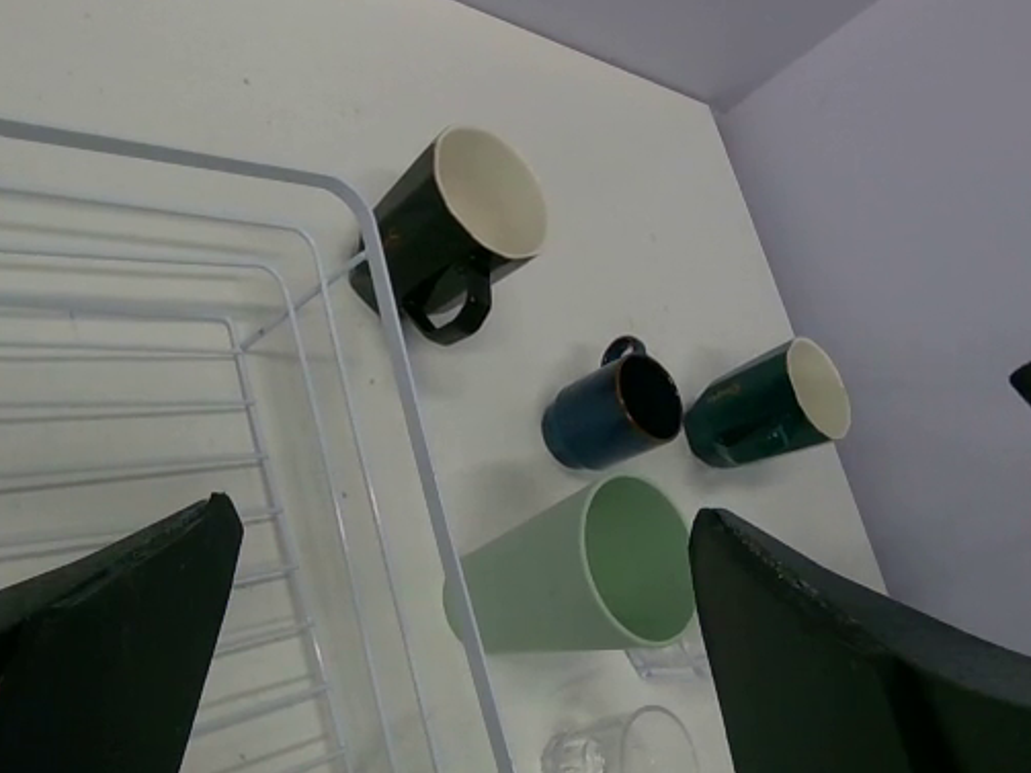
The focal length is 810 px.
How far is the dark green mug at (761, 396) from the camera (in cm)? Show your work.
Physical size ≈ 7.4 cm
Edge pixels: (752, 361), (777, 454)
Apparent size = √((777 - 752)² + (454 - 361)²) = 96 px
Distance = focal length × physical size / apparent size = 810 × 7.4 / 96 = 62.4 cm
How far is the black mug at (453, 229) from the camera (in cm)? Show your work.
Physical size ≈ 7.7 cm
Edge pixels: (398, 183), (506, 274)
Apparent size = √((506 - 398)² + (274 - 183)²) = 141 px
Distance = focal length × physical size / apparent size = 810 × 7.7 / 141 = 44.2 cm
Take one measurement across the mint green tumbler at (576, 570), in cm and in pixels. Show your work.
Physical size ≈ 7.3 cm
Edge pixels: (570, 496), (584, 648)
Apparent size = √((584 - 570)² + (648 - 496)²) = 153 px
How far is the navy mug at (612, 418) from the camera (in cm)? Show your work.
Physical size ≈ 9.3 cm
Edge pixels: (565, 464), (664, 369)
Apparent size = √((664 - 565)² + (464 - 369)²) = 137 px
Distance = focal length × physical size / apparent size = 810 × 9.3 / 137 = 55.0 cm
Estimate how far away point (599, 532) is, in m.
0.447
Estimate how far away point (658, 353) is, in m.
0.692
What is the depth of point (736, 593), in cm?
12.4
